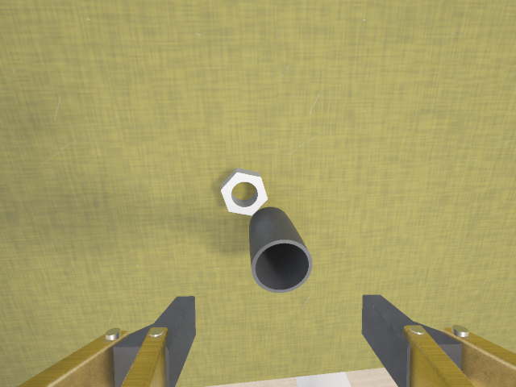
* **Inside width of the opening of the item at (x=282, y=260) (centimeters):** 4.2 cm
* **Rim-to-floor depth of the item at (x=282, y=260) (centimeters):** 6.9 cm
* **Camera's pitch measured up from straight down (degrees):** 19°
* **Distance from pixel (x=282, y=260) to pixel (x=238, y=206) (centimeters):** 6.6 cm
